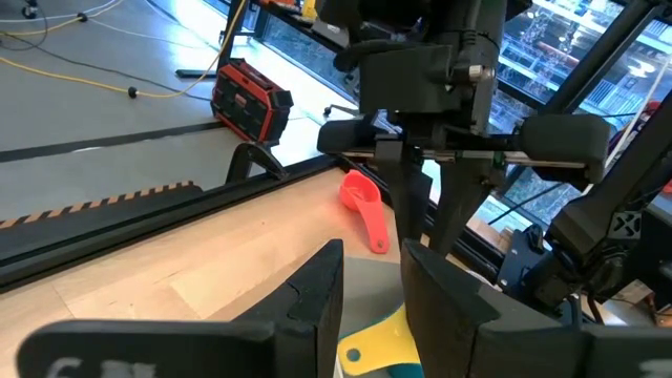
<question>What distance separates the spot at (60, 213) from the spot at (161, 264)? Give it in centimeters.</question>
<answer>132.0 cm</answer>
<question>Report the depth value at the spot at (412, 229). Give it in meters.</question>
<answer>0.240 m</answer>
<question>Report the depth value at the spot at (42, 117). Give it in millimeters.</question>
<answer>1655 mm</answer>
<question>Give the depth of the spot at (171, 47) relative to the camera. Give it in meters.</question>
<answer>2.974 m</answer>
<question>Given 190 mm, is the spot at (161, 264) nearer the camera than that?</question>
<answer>Nope</answer>
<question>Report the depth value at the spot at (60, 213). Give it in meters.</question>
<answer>1.278 m</answer>
